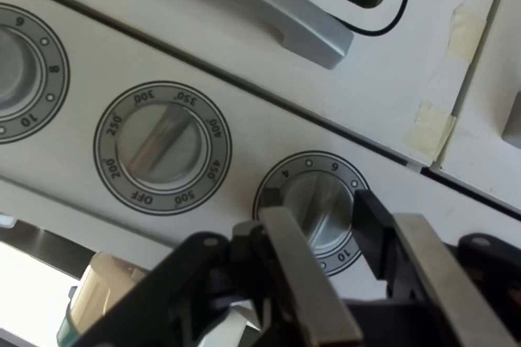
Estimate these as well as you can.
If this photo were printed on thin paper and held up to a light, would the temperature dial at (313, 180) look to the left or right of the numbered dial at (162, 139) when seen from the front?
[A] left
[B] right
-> B
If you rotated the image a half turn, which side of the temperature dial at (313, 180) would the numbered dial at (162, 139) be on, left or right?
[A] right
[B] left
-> A
